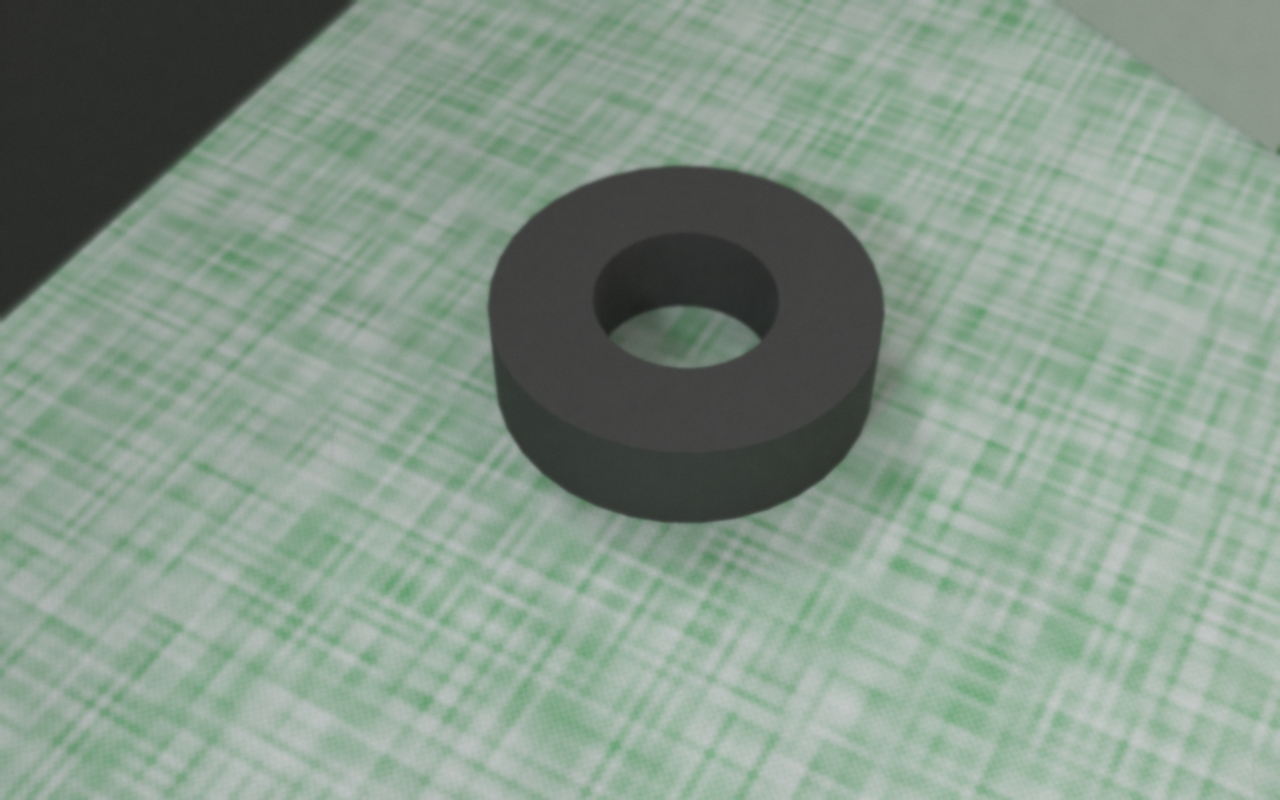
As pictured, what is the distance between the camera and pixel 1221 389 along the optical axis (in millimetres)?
295

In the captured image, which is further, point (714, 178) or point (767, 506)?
point (714, 178)

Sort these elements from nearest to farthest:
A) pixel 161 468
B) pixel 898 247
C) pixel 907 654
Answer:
pixel 907 654
pixel 161 468
pixel 898 247

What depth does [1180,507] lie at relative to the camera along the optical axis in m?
0.278

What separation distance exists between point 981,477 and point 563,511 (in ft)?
0.234

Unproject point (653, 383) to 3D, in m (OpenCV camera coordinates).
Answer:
(0.002, -0.003, 0.271)

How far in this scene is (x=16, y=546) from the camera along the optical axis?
0.273 m

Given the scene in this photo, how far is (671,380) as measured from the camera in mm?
271

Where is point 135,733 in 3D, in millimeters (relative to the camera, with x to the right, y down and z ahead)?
(-76, 51, 251)

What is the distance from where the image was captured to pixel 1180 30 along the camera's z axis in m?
0.341

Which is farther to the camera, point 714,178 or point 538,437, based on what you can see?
point 714,178

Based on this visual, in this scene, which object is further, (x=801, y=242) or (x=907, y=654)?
(x=801, y=242)

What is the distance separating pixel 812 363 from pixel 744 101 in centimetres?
9.3

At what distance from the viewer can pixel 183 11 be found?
1.914ft

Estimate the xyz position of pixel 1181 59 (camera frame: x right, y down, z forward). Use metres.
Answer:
(0.113, -0.071, 0.345)

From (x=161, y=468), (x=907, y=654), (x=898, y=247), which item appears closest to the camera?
(x=907, y=654)

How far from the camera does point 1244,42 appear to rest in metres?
0.328

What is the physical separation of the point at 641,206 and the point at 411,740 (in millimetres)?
105

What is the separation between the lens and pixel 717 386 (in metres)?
0.271

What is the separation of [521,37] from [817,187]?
7.8 cm

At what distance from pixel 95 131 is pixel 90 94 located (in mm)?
14

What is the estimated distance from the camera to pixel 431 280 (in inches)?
12.32
